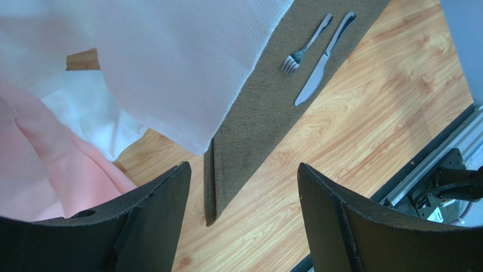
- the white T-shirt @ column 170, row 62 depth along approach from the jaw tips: 1.3 centimeters
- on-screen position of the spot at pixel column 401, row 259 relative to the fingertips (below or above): below
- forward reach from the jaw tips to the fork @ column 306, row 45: 29.5 centimeters
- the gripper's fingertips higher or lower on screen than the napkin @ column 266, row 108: lower
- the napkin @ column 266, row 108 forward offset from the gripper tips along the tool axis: 19.2 centimeters
